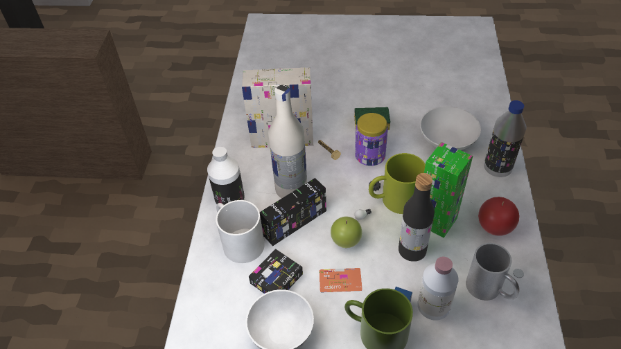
The range offset of the mug seen at [401, 172] beyond the bottle seen at [417, 221] is 0.2 m.
The range offset of the bowl seen at [450, 127] beyond point [436, 282] is 0.4 m.
The range offset of point [186, 95] beyond point [281, 319] is 1.6 m.
The range offset of point [422, 113] beyond point [481, 283] is 0.4 m.
The estimated depth of the box seen at [293, 211] from the camera is 1.2 m.
Point [292, 121] has a depth from the camera of 1.2 m.
Point [501, 314] lies at roughly 1.2 m from the camera.
The vector from the bottle seen at [417, 221] to the mug seen at [401, 172] has a length of 0.2 m.
